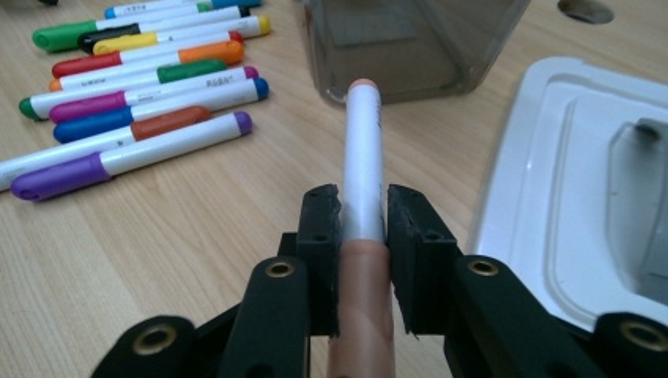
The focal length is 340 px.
Point <296, 185> — depth? Use centimeters.
20.7 cm

So which is further, point <471, 301> or point <85, 134>?
point <85, 134>

How far does point <181, 298> lie from the point of view of this shot? Use centimeters.
16.8 cm

